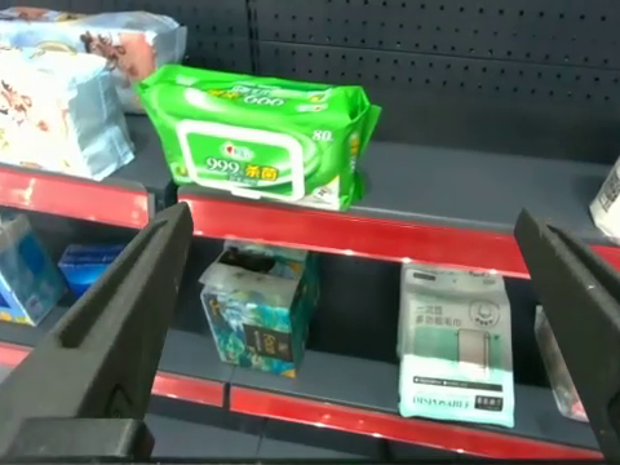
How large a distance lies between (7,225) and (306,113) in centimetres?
57.8

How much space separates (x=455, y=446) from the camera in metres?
0.65

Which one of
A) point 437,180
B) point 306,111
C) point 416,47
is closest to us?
point 306,111

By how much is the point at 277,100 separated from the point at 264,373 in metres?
0.51

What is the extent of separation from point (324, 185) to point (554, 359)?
55.7cm

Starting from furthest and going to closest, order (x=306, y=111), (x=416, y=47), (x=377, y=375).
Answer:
(x=377, y=375), (x=416, y=47), (x=306, y=111)

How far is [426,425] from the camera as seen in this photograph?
0.65m

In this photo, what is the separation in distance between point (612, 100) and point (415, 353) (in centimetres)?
45.8

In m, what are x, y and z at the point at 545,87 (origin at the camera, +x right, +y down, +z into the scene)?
(0.321, -0.198, 0.571)

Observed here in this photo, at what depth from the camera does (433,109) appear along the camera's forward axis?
0.56 metres

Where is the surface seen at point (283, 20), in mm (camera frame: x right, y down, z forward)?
(-37, -296, 598)

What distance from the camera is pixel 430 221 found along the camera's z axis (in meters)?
0.40

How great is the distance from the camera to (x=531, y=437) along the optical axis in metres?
0.63

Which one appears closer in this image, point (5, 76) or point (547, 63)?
point (5, 76)

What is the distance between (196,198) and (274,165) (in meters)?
0.11

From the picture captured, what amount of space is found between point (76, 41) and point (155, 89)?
200mm

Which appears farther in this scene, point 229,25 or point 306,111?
point 229,25

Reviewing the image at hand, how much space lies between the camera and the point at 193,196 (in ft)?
1.42

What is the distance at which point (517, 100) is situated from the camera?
587mm

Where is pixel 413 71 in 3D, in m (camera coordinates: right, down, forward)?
(0.146, -0.226, 0.599)

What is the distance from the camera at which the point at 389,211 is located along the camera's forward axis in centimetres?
40.9

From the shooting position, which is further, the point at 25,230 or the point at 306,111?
the point at 25,230

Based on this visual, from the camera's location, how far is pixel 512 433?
2.073 ft
